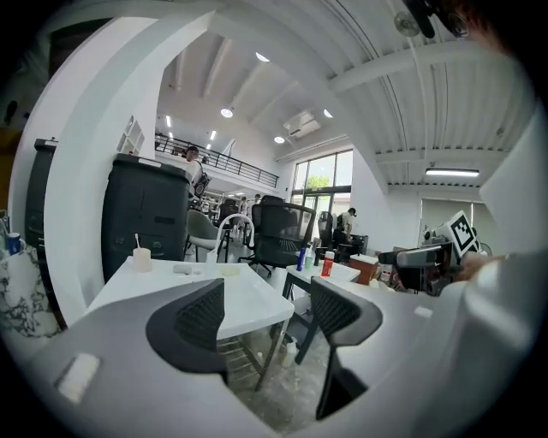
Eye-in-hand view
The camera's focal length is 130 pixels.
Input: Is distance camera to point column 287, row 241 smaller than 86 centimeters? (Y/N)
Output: N
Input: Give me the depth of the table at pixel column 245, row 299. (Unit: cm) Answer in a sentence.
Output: The estimated depth of the table at pixel column 245, row 299 from the camera is 47.2 centimeters.
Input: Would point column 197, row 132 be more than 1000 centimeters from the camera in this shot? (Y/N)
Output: N
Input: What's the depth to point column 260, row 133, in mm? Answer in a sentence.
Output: The distance between the lens and point column 260, row 133 is 6695 millimeters.
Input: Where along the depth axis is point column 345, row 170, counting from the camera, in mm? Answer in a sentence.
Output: From the viewpoint of this photo, point column 345, row 170 is 5065 millimeters away.
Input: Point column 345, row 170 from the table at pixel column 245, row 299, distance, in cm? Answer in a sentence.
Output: Between point column 345, row 170 and the table at pixel column 245, row 299, the distance is 616.3 centimeters.
